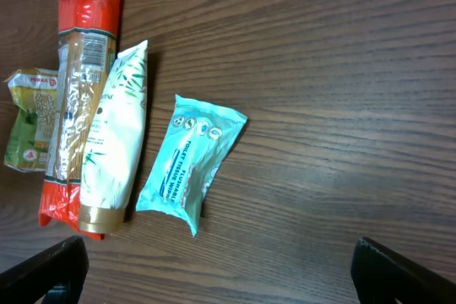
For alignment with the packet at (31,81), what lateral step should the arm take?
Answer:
left by 0.236 metres
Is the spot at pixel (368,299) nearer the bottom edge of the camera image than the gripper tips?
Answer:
yes
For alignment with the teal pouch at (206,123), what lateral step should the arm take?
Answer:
left by 0.012 metres
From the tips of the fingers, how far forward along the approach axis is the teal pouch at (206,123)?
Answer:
0.178 metres
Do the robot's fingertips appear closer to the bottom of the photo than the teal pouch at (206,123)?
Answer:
yes
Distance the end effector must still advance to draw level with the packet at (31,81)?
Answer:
0.273 metres
